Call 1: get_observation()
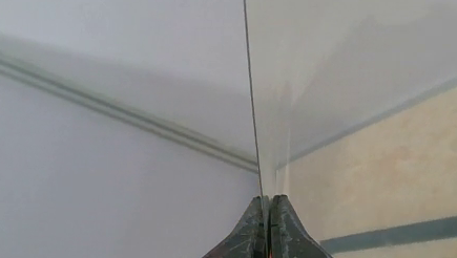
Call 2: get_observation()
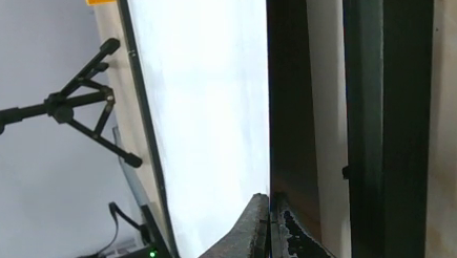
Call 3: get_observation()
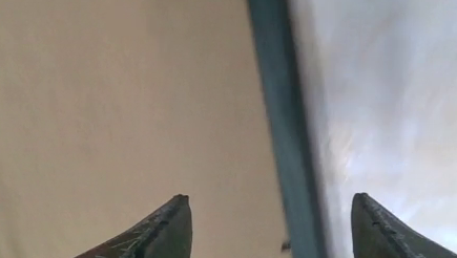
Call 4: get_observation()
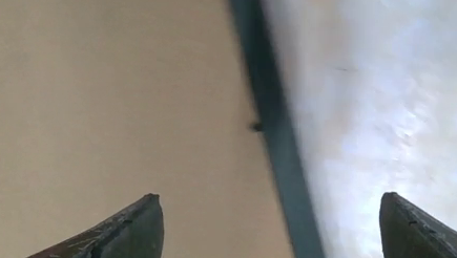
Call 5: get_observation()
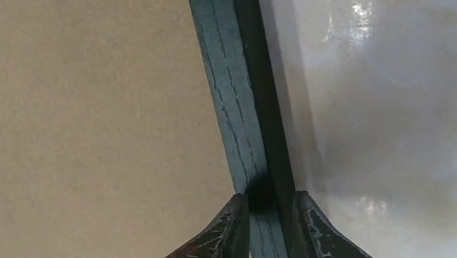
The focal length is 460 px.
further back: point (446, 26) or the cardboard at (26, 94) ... the cardboard at (26, 94)
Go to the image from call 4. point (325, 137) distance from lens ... 231 millimeters
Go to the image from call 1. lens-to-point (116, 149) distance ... 1032 millimeters
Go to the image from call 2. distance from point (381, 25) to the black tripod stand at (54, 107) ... 530 millimeters
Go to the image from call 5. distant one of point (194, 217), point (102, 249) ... point (102, 249)
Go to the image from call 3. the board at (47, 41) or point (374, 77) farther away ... the board at (47, 41)
